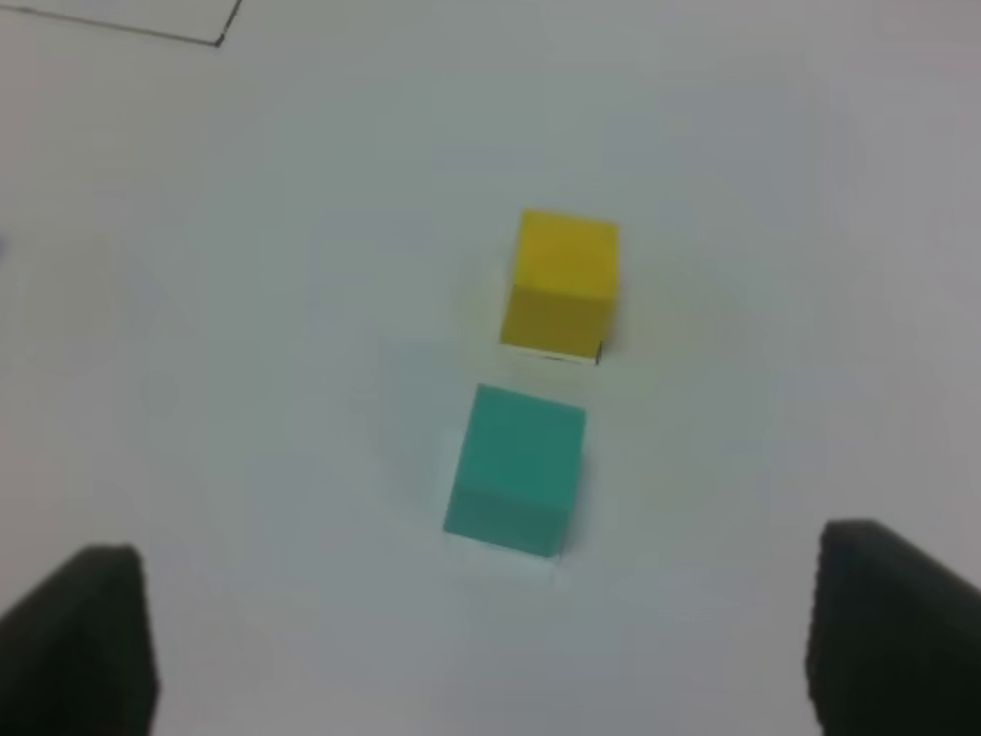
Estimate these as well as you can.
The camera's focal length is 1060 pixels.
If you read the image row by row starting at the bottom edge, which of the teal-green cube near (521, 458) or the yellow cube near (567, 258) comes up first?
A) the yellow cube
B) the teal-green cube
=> B
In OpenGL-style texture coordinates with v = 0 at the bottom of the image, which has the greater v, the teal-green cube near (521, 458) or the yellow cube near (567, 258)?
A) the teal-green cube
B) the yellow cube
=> B
